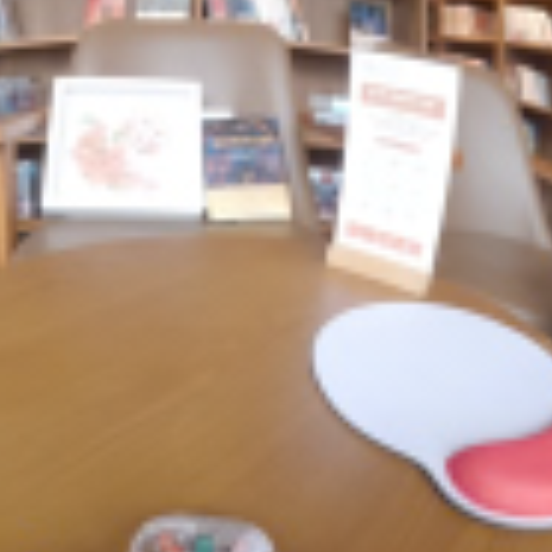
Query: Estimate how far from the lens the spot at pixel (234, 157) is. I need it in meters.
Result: roughly 0.986 metres
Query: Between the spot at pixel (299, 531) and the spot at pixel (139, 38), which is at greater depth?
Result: the spot at pixel (139, 38)
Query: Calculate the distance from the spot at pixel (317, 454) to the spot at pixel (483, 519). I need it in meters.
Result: roughly 0.102 metres
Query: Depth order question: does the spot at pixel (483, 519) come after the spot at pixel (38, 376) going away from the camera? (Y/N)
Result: N
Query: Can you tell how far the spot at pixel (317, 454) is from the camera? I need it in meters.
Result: roughly 0.273 metres
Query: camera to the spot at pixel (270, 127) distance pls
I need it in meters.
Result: roughly 1.007 metres
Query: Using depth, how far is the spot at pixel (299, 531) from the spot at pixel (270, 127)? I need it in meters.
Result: roughly 0.888 metres
